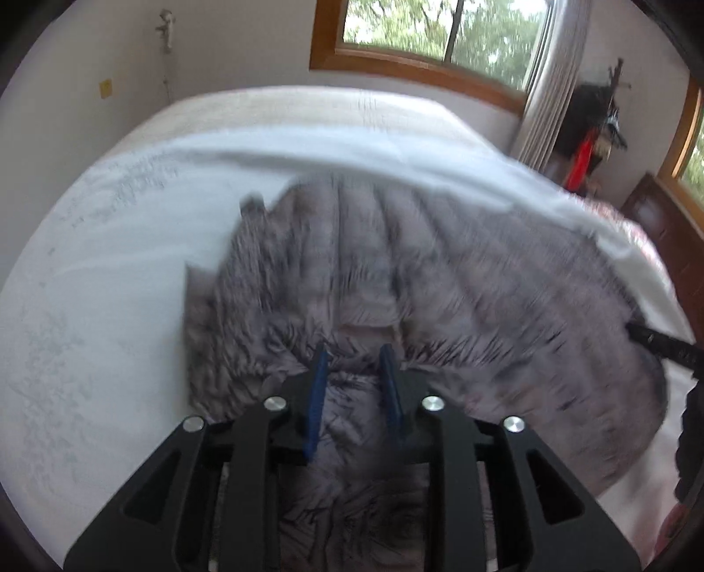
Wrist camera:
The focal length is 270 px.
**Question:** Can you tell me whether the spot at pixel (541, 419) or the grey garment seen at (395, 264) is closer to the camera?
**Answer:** Closer: the spot at pixel (541, 419)

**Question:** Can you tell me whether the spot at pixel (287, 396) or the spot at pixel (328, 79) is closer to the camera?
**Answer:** Closer: the spot at pixel (287, 396)

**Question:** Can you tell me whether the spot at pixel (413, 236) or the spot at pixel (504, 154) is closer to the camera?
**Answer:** Closer: the spot at pixel (413, 236)

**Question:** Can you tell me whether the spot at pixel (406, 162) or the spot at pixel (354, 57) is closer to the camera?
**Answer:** Closer: the spot at pixel (406, 162)

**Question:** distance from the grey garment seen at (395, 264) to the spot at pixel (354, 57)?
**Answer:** 162.5cm or so.

